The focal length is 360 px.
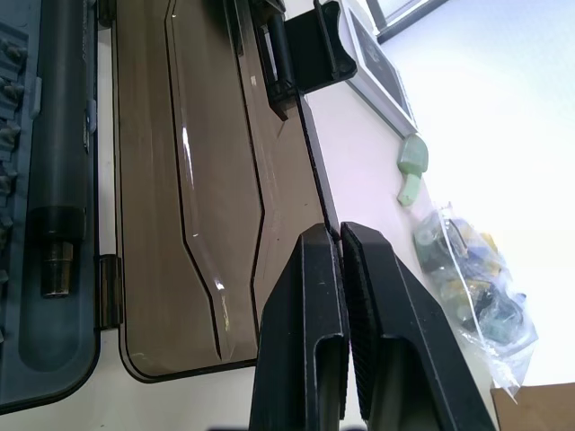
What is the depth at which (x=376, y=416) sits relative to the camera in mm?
66

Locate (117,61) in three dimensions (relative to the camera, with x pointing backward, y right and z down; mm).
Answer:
(-169, -82, -75)

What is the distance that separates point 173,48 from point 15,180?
84 mm

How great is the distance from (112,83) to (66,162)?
54 mm

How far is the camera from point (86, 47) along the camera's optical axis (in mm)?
157

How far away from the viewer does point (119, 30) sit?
0.568 feet

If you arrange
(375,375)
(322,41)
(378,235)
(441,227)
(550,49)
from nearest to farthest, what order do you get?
1. (375,375)
2. (378,235)
3. (322,41)
4. (441,227)
5. (550,49)

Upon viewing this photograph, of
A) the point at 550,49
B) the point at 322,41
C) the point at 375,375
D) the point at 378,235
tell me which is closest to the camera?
the point at 375,375

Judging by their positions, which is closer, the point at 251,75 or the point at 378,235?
the point at 378,235

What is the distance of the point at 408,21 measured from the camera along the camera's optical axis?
0.907 metres

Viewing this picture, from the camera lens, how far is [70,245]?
0.416 feet

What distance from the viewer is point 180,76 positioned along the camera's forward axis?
153 mm

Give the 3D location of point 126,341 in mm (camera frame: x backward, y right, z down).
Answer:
(-131, -60, 47)

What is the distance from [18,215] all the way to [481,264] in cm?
48.8

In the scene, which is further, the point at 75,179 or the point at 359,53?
the point at 359,53

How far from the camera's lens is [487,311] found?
43.1 centimetres

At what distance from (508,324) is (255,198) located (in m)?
0.438

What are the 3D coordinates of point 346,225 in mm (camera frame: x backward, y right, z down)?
(-88, 15, 2)

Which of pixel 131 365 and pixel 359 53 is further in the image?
pixel 359 53

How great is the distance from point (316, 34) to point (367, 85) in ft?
1.403

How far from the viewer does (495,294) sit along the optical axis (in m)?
0.446

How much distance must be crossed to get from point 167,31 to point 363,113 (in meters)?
0.403

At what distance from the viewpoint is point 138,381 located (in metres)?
0.129
